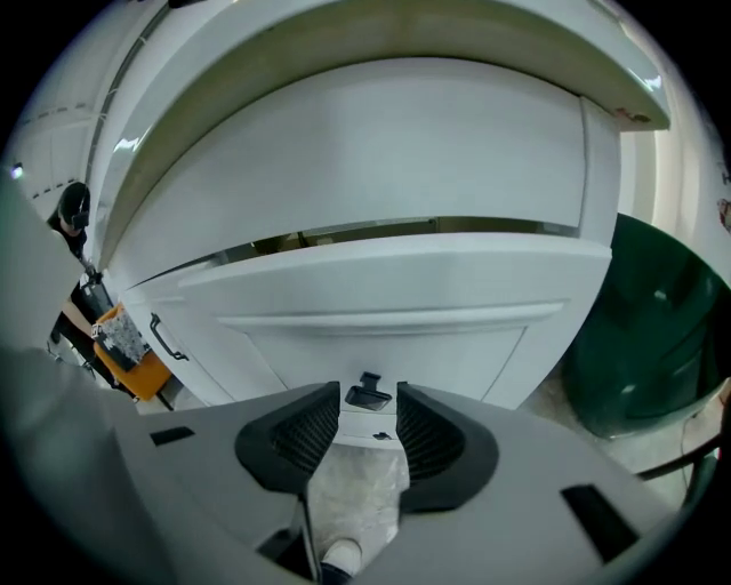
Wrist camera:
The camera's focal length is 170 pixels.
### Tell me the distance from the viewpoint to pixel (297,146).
approx. 6.9 centimetres

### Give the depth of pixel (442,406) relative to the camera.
approx. 6.9 centimetres

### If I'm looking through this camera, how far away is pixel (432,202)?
approx. 7.7 centimetres

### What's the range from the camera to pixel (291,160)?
approx. 7.4 centimetres

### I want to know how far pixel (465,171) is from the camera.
approx. 6.6 centimetres

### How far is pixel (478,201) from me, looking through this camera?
approx. 7.2 centimetres

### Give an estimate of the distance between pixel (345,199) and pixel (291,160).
approx. 3.7 centimetres

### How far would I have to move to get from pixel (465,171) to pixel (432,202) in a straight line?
approx. 2.3 centimetres

